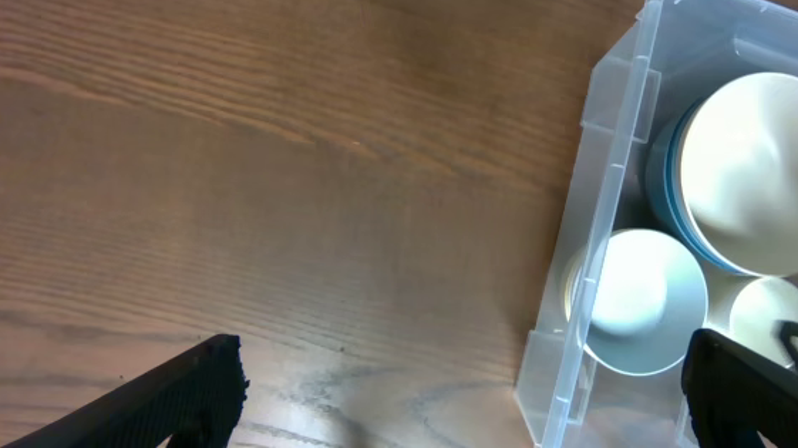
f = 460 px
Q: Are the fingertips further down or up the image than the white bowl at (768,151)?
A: Down
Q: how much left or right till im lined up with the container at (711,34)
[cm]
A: Right 22.0 cm
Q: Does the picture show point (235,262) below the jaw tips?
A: No
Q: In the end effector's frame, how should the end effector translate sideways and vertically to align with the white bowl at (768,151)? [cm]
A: Right 28.8 cm, then down 7.7 cm
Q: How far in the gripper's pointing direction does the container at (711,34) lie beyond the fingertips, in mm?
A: 337 mm
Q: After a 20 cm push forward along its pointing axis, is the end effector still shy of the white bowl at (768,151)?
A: Yes
